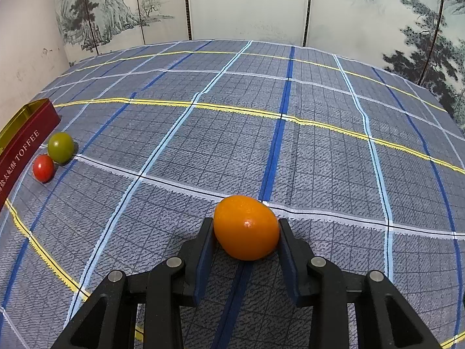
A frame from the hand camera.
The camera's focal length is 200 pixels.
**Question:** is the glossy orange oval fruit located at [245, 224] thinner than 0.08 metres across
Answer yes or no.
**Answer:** Yes

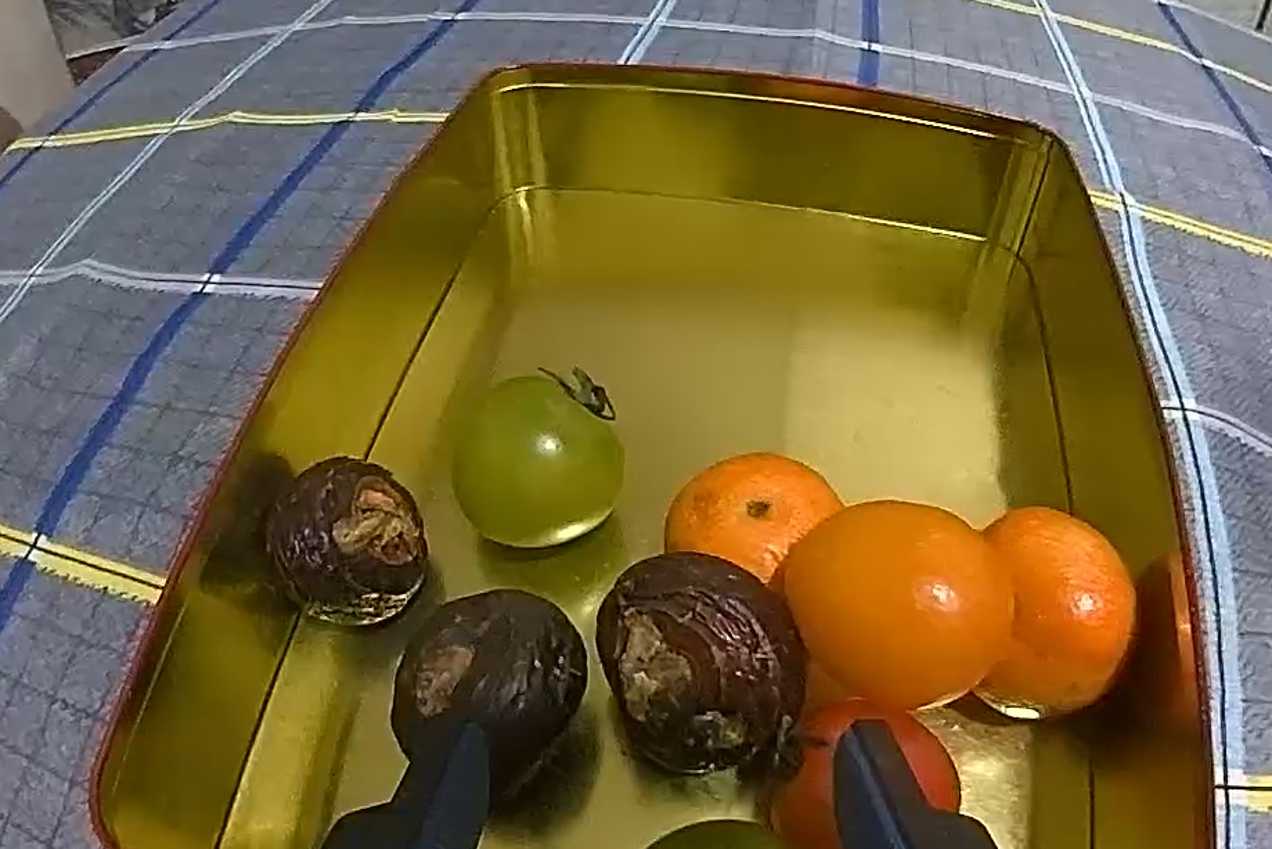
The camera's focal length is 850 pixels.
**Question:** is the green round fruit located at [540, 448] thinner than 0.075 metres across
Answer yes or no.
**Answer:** Yes

